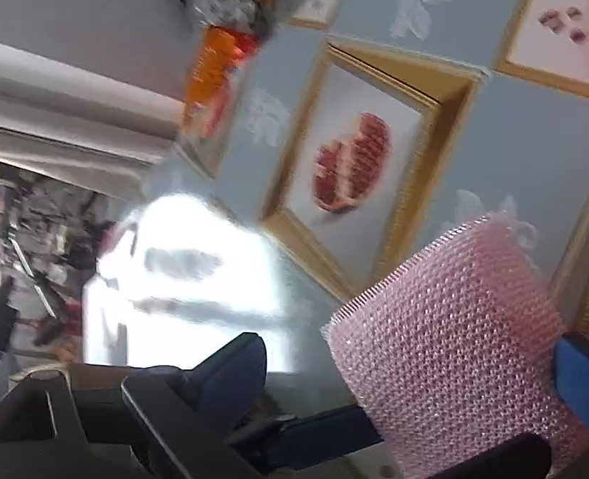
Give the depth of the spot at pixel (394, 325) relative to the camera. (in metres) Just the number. 0.146
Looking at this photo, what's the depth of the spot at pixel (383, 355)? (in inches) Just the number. 5.9
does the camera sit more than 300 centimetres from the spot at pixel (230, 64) no
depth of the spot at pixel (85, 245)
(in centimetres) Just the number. 210.3
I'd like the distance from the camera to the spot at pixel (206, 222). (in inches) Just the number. 16.9
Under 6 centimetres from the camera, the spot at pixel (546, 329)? no
